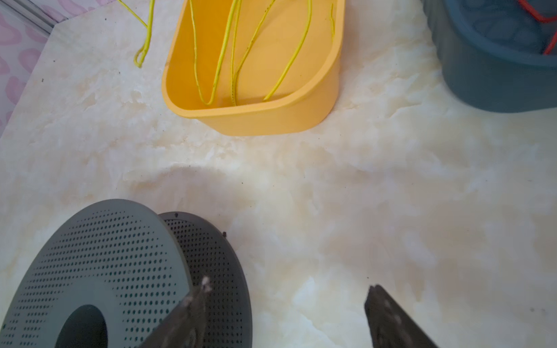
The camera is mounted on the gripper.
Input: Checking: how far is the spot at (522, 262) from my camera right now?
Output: 13.5 cm
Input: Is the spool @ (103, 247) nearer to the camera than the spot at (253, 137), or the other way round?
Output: the spool @ (103, 247)
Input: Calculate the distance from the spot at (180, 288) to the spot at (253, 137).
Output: 14.3 cm
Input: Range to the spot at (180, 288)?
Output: 14.1 cm
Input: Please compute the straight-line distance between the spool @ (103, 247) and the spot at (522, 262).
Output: 28.6 cm
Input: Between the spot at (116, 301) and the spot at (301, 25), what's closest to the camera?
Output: the spot at (116, 301)
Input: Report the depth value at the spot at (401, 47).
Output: 20.1 cm
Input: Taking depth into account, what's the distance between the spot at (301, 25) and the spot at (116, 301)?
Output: 28.6 cm
